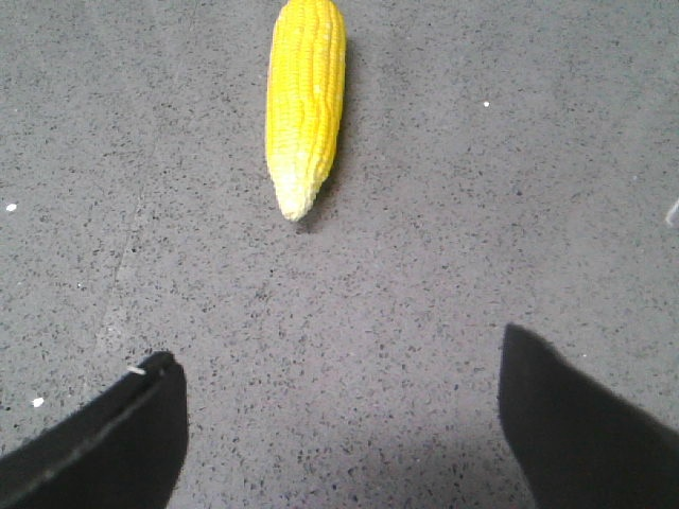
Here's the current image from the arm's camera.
(1) Estimate the camera's range to the surface at (324, 28). In inches, please. Leave out the unit.
Solution: 13.7
(2) Can you estimate how far the surface at (324, 28) is from the surface at (50, 69), in inches? Leave out the unit.
Solution: 8.5
(3) The surface at (50, 69) and the surface at (108, 230): which one is nearer to the camera?
Solution: surface at (108, 230)
